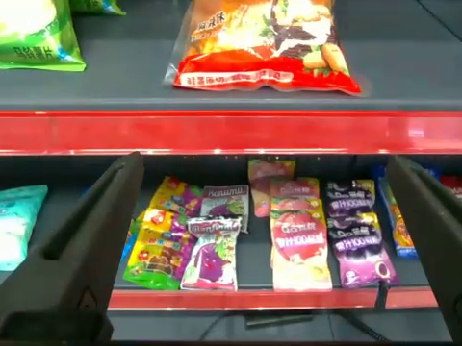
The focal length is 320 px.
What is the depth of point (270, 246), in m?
0.653
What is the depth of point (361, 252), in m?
0.631
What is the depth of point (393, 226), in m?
0.654
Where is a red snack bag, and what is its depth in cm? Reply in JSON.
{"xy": [267, 43], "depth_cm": 28.6}
